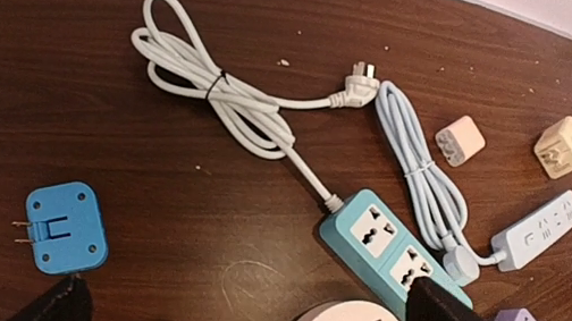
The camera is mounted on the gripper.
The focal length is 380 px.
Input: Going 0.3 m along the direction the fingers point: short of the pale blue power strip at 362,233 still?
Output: no
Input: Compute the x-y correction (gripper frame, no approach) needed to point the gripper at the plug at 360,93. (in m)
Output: right 0.108 m, down 0.051 m
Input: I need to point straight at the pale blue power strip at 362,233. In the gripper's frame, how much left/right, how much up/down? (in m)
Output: right 0.090 m, down 0.121 m
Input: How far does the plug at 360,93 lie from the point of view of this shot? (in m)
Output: around 0.359 m
